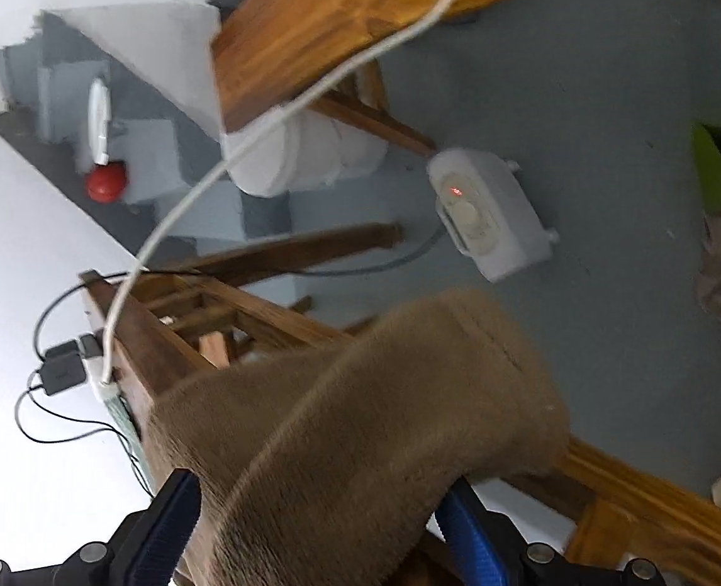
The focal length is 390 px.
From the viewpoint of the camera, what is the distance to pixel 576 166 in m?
0.64

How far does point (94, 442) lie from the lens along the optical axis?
1747mm

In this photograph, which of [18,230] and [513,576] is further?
[18,230]

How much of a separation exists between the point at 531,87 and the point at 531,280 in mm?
407

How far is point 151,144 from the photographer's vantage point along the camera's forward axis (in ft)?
3.98

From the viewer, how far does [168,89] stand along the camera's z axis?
103.6cm

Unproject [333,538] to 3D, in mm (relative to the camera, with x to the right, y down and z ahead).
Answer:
(-6, 64, 88)

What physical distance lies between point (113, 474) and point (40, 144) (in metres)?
1.98

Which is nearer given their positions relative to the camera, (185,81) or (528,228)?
(528,228)

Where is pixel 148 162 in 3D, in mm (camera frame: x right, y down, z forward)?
(-798, -556, 1313)

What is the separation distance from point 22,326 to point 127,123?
1.30 metres

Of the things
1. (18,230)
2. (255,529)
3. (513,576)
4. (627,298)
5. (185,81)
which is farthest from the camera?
(18,230)

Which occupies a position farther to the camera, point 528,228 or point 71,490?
point 71,490

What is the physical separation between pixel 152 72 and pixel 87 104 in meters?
0.31

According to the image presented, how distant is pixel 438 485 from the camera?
95 millimetres

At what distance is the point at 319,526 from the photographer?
0.295 ft

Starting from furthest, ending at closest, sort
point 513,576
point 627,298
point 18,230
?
point 18,230 → point 627,298 → point 513,576

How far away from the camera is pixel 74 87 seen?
0.85m

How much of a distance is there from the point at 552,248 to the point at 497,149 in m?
0.23

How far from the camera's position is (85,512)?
1690mm

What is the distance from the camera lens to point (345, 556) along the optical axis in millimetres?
84

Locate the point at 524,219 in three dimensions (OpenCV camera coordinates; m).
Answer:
(0.318, -0.153, 0.704)

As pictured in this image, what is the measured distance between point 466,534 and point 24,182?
87.03 inches
